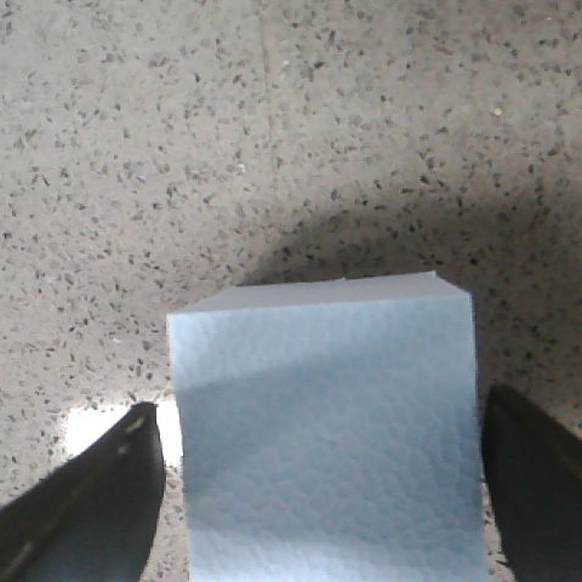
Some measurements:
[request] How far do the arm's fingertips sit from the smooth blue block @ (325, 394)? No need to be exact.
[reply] around 0.01 m
